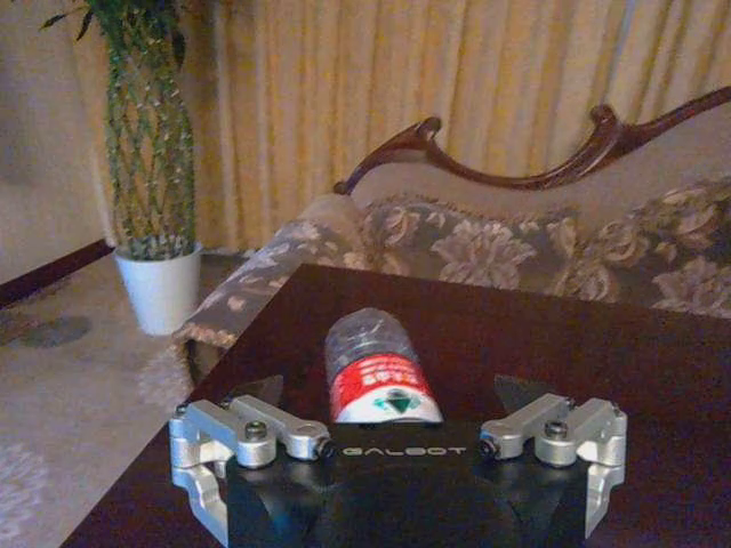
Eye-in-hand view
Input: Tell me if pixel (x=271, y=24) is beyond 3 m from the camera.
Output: Nope.
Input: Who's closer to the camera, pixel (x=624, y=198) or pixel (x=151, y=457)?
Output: Pixel (x=151, y=457).
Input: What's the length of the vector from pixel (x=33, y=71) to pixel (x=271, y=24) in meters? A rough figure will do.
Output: Approximately 1.1 m.
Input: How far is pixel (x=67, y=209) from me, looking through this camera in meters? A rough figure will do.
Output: Approximately 2.3 m.
